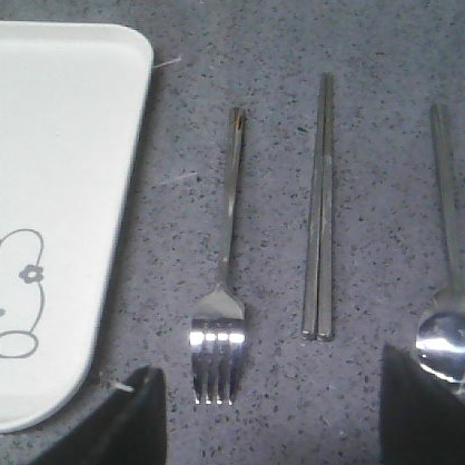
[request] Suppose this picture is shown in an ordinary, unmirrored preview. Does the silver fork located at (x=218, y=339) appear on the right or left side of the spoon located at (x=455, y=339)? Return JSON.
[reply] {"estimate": "left"}
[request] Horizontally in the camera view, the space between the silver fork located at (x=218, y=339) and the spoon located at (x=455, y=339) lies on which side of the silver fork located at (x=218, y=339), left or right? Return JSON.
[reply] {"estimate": "right"}
